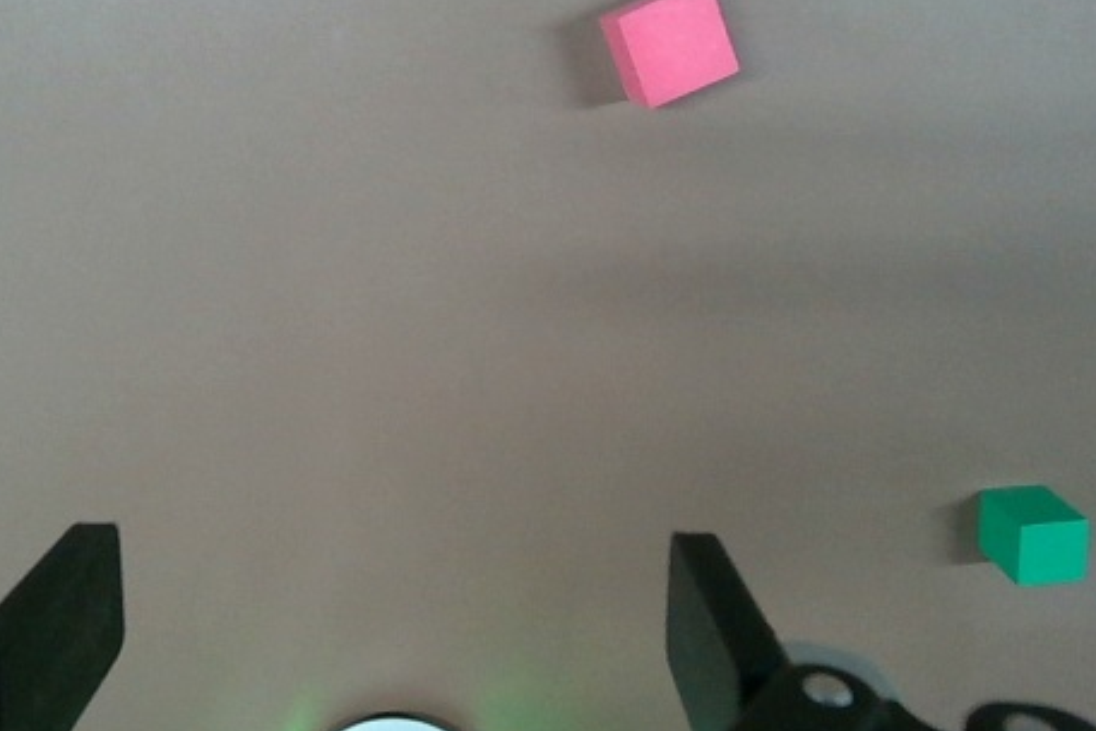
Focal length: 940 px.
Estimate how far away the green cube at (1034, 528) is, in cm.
68.4
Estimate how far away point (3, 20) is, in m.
0.605
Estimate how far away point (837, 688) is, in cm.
10.4
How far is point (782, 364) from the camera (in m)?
0.674
